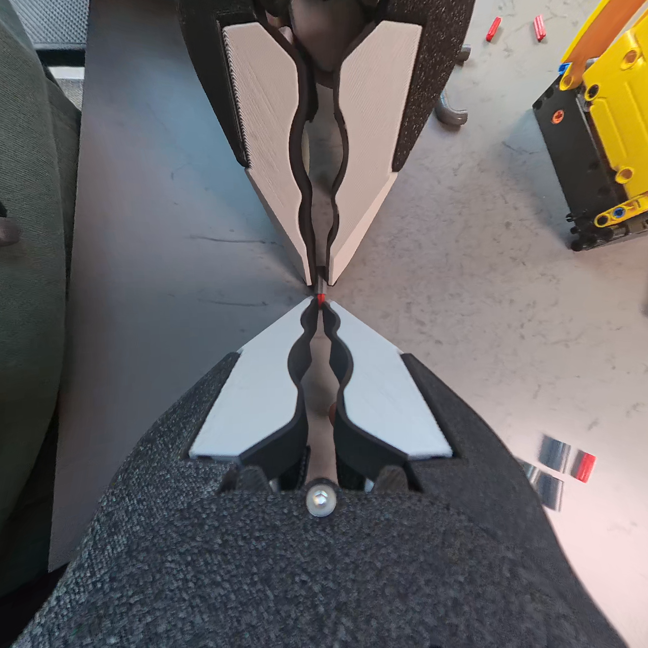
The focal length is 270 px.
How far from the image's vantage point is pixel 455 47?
8.5 centimetres

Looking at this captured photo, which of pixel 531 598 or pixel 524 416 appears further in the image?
pixel 524 416

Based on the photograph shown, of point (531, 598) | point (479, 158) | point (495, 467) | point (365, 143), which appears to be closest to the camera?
point (531, 598)

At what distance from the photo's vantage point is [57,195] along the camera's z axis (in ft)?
0.444

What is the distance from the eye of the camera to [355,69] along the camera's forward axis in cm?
9.1

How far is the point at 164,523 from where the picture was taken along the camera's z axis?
4.8cm

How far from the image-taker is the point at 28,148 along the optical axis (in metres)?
0.125

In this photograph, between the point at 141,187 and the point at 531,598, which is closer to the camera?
the point at 531,598

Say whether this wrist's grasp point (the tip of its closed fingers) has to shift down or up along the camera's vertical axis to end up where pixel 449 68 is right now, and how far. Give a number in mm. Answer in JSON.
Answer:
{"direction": "up", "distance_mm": 69}

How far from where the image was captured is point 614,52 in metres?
0.132

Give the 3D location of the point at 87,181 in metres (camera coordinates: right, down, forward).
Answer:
(-0.136, -0.082, 0.156)

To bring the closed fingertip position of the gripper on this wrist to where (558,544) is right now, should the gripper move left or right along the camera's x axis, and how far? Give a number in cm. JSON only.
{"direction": "right", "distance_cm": 4.3}

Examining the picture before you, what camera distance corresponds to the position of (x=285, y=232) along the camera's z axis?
0.129 m

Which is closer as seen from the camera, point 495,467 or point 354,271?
point 495,467

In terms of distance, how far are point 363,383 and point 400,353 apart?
2.1 centimetres

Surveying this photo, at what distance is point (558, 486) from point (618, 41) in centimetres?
22.3

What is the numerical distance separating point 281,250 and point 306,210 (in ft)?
0.121

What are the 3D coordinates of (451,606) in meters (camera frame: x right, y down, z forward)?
(0.019, 0.041, 0.040)

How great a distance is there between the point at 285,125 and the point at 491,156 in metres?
0.149

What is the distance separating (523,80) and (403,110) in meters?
0.168

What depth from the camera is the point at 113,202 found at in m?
0.156

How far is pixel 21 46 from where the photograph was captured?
0.131 m

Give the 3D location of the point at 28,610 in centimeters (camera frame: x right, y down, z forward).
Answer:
(-12.8, 12.4, 11.8)

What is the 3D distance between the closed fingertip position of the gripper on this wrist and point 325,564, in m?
0.121

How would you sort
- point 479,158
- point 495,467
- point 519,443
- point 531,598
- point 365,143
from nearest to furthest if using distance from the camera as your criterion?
point 531,598 → point 495,467 → point 365,143 → point 519,443 → point 479,158

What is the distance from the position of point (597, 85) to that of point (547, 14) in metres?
0.114

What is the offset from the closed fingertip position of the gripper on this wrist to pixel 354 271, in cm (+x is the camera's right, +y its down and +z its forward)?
(1.8, -1.7, 0.9)
